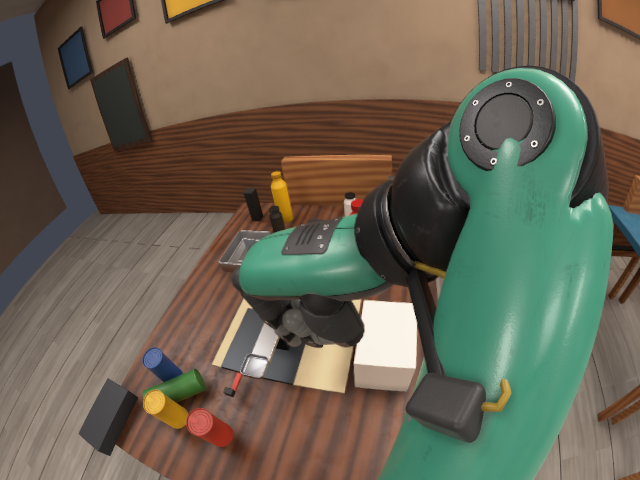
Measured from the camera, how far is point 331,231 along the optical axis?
0.18 m

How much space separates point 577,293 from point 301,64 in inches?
82.97

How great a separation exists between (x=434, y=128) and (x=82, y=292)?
342.6 cm

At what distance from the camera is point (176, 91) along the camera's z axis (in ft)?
6.62

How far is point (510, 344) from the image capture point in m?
0.07

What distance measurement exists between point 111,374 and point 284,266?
2030 mm

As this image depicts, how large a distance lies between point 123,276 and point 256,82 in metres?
2.06

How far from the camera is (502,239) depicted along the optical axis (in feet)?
0.26

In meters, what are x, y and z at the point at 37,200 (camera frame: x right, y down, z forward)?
(-5.238, -0.732, 3.319)

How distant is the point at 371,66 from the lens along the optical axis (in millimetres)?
1649

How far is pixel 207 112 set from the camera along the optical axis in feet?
6.93

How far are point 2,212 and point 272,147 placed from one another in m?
5.07

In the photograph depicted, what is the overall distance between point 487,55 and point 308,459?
2237 millimetres

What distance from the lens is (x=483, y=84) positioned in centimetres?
9.4

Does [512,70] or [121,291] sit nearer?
[512,70]

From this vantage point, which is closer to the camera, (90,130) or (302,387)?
(302,387)

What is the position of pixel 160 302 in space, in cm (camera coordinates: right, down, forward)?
(-121.6, 47.7, 188.2)

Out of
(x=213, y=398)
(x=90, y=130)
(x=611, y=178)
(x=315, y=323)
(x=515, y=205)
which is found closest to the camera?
(x=515, y=205)

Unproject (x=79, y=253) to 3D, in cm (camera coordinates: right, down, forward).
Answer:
(-298.6, 16.8, 261.1)

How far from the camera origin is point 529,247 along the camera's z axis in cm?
7.1

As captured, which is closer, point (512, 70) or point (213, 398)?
point (512, 70)

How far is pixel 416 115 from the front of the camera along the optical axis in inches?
70.11

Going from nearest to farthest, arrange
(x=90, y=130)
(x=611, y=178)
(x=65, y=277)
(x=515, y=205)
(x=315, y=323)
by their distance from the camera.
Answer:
(x=515, y=205) → (x=315, y=323) → (x=611, y=178) → (x=65, y=277) → (x=90, y=130)
